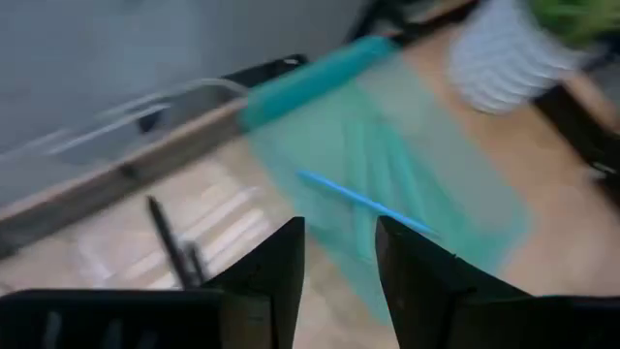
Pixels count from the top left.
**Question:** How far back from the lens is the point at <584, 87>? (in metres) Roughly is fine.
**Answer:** 0.49 m

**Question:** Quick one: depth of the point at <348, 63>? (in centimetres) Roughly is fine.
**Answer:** 33 cm

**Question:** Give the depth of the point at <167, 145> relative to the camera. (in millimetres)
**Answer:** 258 mm

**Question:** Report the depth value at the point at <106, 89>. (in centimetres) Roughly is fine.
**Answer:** 29 cm

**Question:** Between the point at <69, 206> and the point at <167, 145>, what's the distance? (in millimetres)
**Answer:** 85 mm

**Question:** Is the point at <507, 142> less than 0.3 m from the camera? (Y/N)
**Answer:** N

